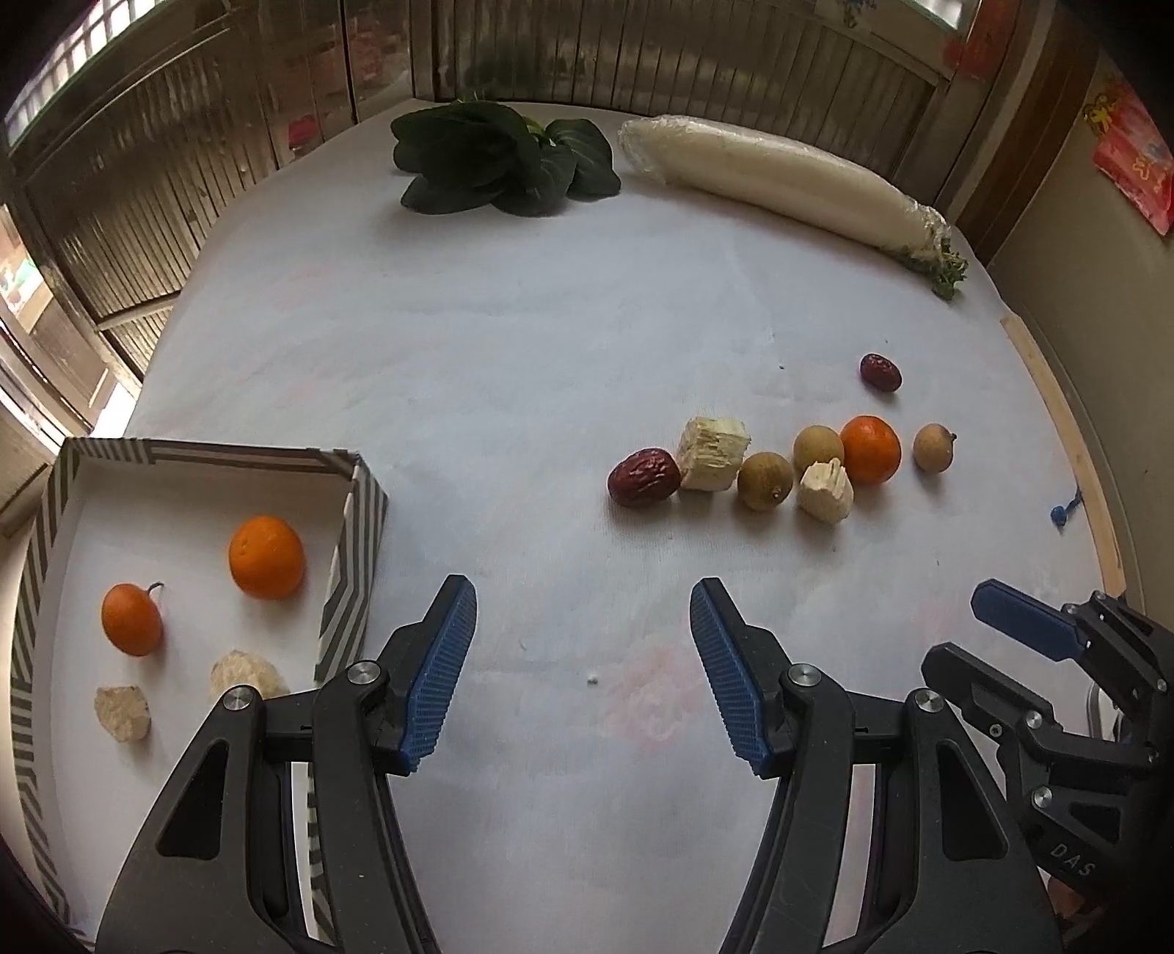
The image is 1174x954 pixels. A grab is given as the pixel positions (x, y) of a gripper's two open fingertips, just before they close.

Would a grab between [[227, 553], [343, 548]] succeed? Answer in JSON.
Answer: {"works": true}

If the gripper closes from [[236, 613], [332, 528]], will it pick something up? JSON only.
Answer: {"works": true}

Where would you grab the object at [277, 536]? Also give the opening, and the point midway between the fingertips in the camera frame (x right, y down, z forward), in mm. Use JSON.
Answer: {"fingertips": [[274, 623], [280, 513]], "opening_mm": 46, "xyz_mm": [-119, 34, 146]}

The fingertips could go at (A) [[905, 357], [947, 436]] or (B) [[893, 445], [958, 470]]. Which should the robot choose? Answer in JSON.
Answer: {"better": "B", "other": "misses"}

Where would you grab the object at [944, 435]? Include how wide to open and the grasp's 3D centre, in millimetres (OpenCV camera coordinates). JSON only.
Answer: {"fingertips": [[904, 420], [949, 490]], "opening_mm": 49, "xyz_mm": [195, -14, 200]}

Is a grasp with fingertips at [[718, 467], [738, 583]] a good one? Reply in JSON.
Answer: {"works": false, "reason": "finger_hits_object"}

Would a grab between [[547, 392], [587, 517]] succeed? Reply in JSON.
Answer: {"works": false, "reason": "misses"}

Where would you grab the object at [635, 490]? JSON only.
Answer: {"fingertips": [[663, 429], [704, 514]]}

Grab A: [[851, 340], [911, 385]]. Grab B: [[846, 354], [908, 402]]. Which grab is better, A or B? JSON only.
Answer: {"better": "B", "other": "misses"}

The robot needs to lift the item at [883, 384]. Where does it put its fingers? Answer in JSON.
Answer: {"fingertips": [[856, 341], [897, 416]]}

